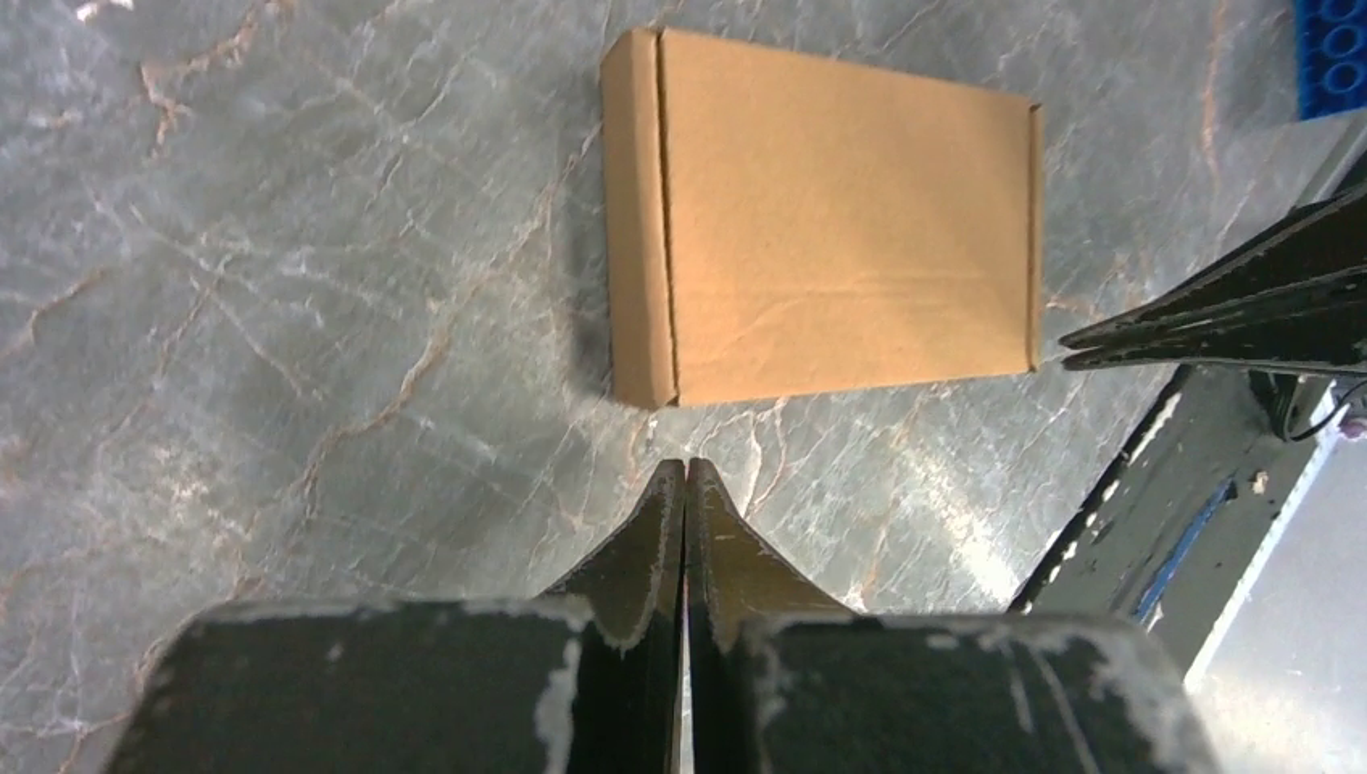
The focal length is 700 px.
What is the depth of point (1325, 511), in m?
0.387
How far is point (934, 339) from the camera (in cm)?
19.2
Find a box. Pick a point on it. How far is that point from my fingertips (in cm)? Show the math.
Where the fingertips would meet: at (685, 476), depth ≈ 14.9 cm
Box: at (822, 181), depth ≈ 16.9 cm
Ahead = object depth - fingertip depth = 16.9 - 14.9 = 2.0 cm
Right of the fingertips ≈ 3.3 cm
Down from the fingertips ≈ -6.9 cm
Total distance = √(ahead² + right² + down²) = √(2.0² + 3.3² + (-6.9)²) = 7.9 cm
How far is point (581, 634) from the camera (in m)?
0.037
